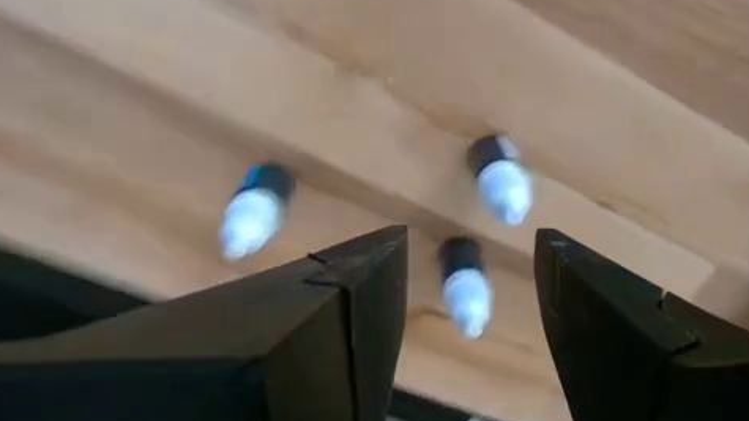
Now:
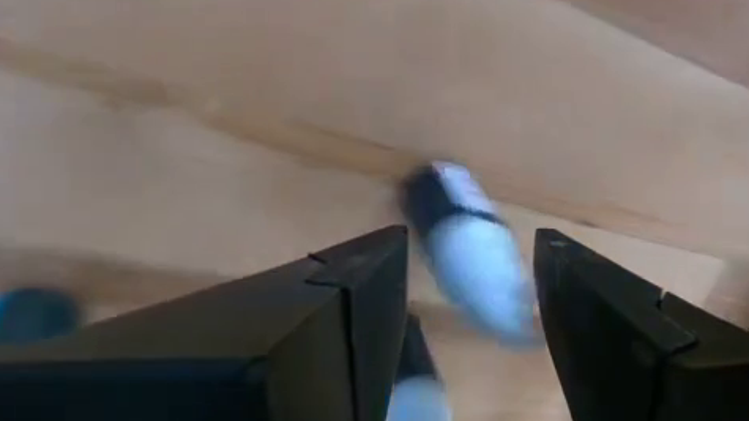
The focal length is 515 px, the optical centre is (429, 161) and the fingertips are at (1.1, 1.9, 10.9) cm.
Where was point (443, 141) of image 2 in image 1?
[509, 123]
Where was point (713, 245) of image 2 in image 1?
[710, 252]
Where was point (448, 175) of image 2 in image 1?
[507, 144]
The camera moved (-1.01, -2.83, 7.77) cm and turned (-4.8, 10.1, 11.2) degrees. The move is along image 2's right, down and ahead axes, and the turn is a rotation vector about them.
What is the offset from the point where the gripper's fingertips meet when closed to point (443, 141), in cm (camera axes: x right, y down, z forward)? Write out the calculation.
In image 1: (509, 123)
Lens distortion: small
With the camera's turn undone = (509, 123) rotated by (4.8, -10.1, -11.2) degrees = (405, 74)
Disparity in y = 74 - 141 = -67 px
Pixels from centre = 74 - 161 = -87 px
Depth = (focal length · move down - pixels from centre · move ahead) / disparity = (515 · (-2.83) - (-87) · 7.77) / (-67) = (-1457.45 - (-675.99)) / (-67) = -781.46 / (-67) = 11.7 cm
Right of the camera = (x - centre x) · depth / focal length = (443 - 429) · 11.7 / 515 = 0.3 cm
Down from the camera = (y - centre y) · depth / focal length = (141 - 161) · 11.7 / 515 = -0.5 cm
Offset = (right, down, depth) - fingertips = (0.3, -0.5, 11.7) - (1.1, 1.9, 10.9) = (-0.8, -2.4, 0.8) cm
Would the fingertips close on that exact spot? no
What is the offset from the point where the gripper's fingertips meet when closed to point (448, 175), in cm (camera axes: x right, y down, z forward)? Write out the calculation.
In image 1: (507, 144)
Lens distortion: small
With the camera's turn undone = (507, 144) rotated by (4.8, -10.1, -11.2) degrees = (407, 95)
Disparity in y = 95 - 175 = -80 px
Pixels from centre = 95 - 161 = -66 px
Depth = (focal length · move down - pixels from centre · move ahead) / disparity = (515 · (-2.83) - (-66) · 7.77) / (-80) = (-1457.45 - (-512.82)) / (-80) = -944.63 / (-80) = 11.8 cm
Right of the camera = (x - centre x) · depth / focal length = (448 - 429) · 11.8 / 515 = 0.4 cm
Down from the camera = (y - centre y) · depth / focal length = (175 - 161) · 11.8 / 515 = 0.3 cm
Offset = (right, down, depth) - fingertips = (0.4, 0.3, 11.8) - (1.1, 1.9, 10.9) = (-0.7, -1.6, 0.9) cm
Would the fingertips close on that exact spot? maybe
